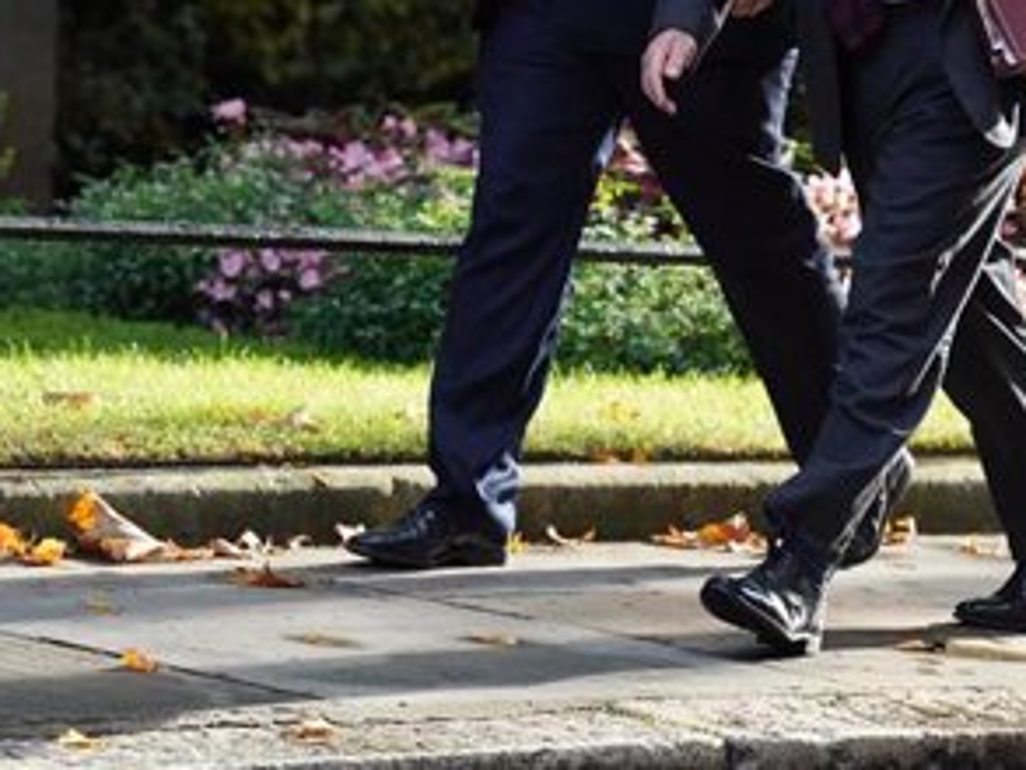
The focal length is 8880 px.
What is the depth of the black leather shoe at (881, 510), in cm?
1559.3
